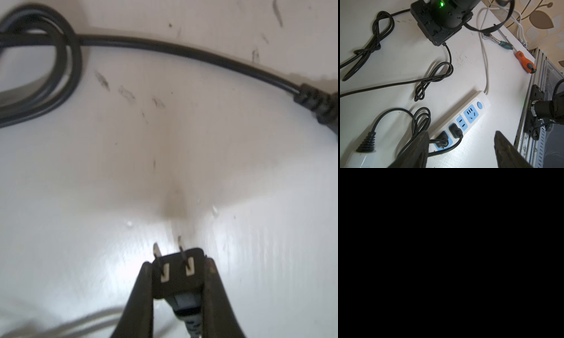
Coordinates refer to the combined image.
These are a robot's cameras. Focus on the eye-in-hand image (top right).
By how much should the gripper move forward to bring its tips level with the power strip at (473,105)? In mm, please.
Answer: 140 millimetres
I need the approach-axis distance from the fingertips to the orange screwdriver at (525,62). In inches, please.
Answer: 12.9 inches
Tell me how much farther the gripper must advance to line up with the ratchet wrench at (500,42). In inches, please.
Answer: 13.6 inches
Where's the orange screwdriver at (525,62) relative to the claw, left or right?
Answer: right
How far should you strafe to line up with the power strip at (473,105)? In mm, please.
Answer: right: 32 millimetres
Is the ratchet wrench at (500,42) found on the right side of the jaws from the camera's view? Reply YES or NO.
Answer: YES
